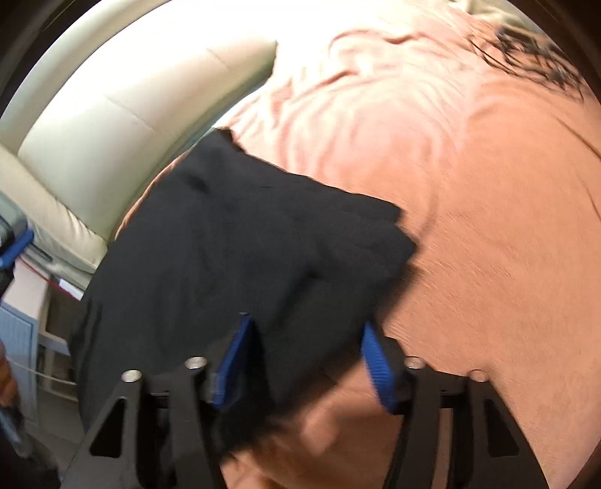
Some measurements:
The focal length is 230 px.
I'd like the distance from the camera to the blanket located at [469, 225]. As far as I can tell, the blanket located at [469, 225] is 4.0 inches from the camera.
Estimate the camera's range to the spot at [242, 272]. The spot at [242, 272] lies at roughly 5.4 inches from the camera.
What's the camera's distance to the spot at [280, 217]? The camera is separated from the spot at [280, 217] by 5.5 inches.
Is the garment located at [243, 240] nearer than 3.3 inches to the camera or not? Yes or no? No
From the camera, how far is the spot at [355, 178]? The camera is separated from the spot at [355, 178] by 5.9 inches.
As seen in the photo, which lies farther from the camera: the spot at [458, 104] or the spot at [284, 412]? Out of the spot at [458, 104] and the spot at [284, 412], the one further from the camera is the spot at [458, 104].
